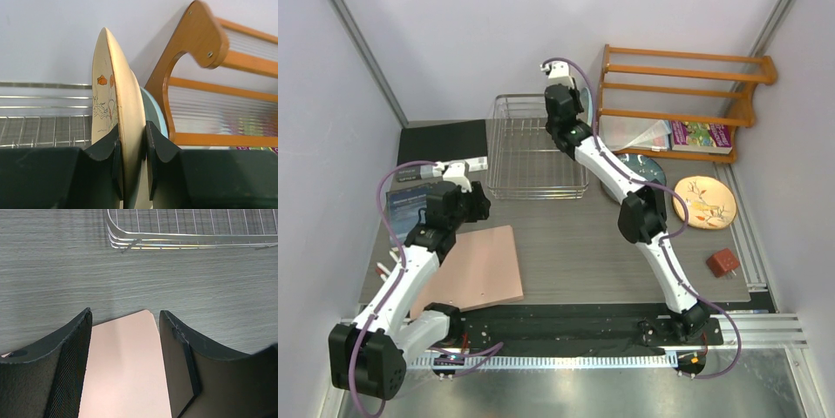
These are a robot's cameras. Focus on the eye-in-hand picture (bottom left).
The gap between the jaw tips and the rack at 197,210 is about 272 millimeters.
